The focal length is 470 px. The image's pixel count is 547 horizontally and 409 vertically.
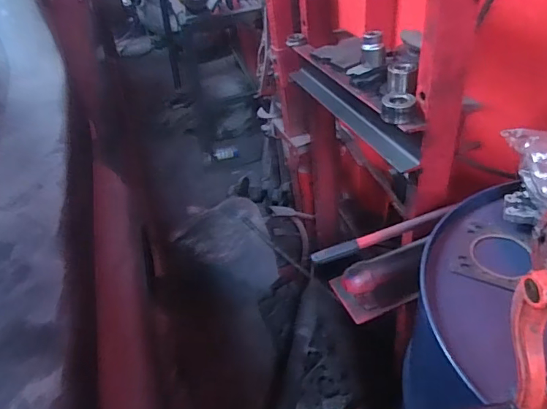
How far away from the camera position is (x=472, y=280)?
2.354 ft

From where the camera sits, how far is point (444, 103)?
2.825ft

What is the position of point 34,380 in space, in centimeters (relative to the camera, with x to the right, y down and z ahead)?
(-19.7, 14.6, 38.5)

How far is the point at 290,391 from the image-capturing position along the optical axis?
1423 mm

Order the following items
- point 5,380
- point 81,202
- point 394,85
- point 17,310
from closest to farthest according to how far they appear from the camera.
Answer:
point 5,380 < point 17,310 < point 81,202 < point 394,85

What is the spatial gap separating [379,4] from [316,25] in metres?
0.35

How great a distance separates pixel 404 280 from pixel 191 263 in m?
1.03

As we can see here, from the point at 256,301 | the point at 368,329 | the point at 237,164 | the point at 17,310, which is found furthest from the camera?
the point at 237,164

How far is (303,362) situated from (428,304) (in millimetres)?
867

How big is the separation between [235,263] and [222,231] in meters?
0.14

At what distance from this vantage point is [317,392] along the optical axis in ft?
4.70

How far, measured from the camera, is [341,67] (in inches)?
42.71

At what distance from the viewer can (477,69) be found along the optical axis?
1194mm

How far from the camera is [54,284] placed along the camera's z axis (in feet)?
1.50

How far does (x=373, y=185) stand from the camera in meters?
1.96

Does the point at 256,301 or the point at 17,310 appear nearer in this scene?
the point at 17,310

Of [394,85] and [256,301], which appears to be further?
[256,301]

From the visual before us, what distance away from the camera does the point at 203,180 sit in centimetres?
243.9

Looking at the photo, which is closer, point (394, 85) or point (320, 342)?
point (394, 85)

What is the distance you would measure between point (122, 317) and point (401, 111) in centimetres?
61.5

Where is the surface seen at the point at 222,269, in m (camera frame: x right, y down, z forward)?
(-0.195, 0.251, 1.785)

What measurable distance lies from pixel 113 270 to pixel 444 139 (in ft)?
2.14

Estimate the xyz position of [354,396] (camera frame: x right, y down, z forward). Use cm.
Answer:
(25.9, 61.7, 149.1)
